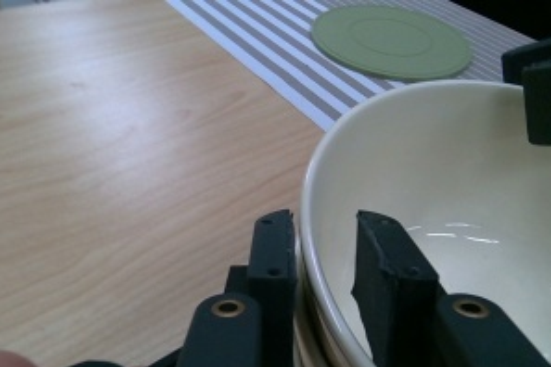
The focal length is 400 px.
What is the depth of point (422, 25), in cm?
42.8
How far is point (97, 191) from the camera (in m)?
0.244
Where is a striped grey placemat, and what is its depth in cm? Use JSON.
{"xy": [260, 30], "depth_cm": 39.9}
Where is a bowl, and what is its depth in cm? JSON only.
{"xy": [544, 225], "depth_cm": 14.2}
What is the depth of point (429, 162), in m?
0.134
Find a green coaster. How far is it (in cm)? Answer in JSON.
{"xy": [388, 41], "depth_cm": 39.4}
